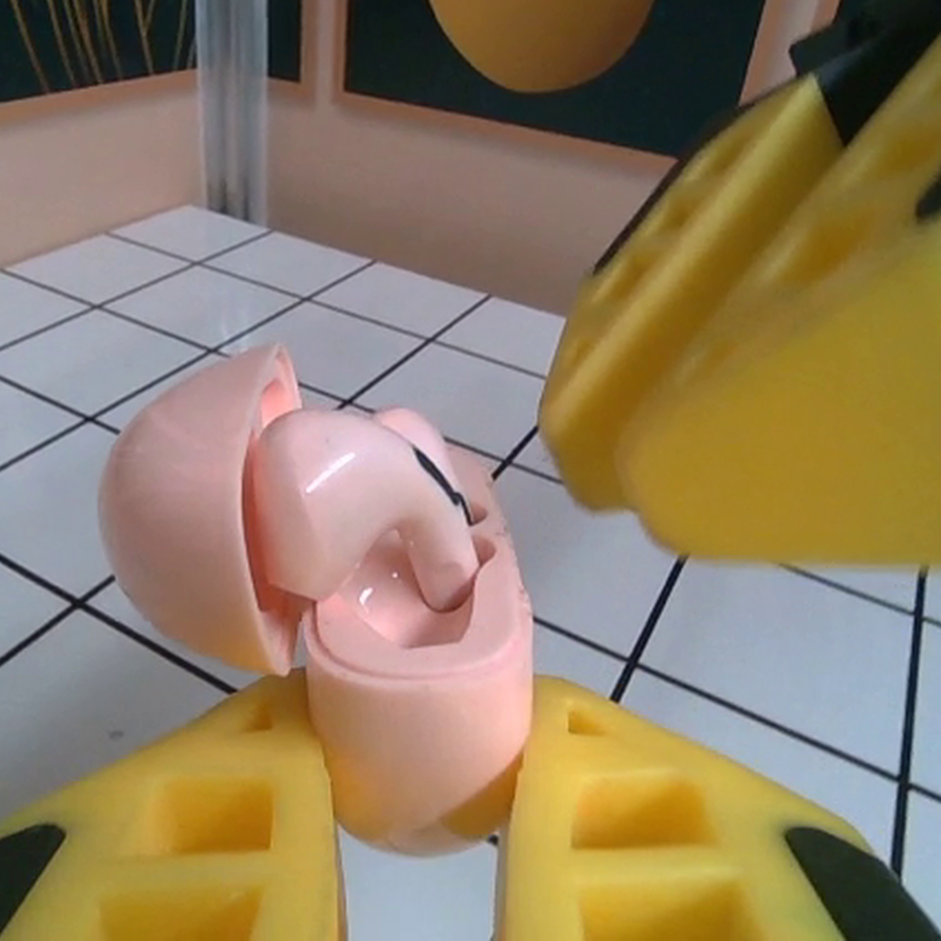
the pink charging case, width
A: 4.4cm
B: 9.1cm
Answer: A
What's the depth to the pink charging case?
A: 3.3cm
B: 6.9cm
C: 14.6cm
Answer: B
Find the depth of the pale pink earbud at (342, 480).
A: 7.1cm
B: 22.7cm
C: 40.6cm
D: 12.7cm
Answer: A
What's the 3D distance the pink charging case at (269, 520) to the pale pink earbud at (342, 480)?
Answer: 0.7cm
